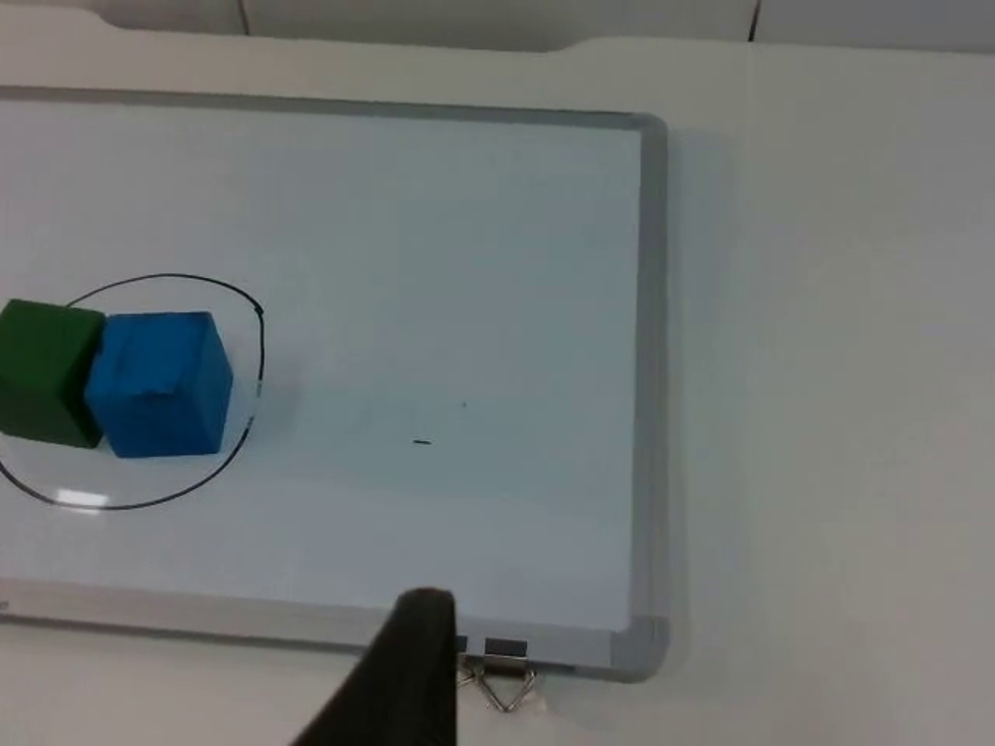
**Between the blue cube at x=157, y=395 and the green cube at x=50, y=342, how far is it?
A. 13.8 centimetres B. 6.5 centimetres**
B

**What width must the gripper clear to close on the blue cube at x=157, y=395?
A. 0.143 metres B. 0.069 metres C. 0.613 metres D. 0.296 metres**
B

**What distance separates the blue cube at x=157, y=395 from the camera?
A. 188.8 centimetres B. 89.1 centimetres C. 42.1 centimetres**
C

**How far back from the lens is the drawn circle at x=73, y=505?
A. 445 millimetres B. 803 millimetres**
A

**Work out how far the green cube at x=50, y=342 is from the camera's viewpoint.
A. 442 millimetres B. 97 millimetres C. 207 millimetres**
A

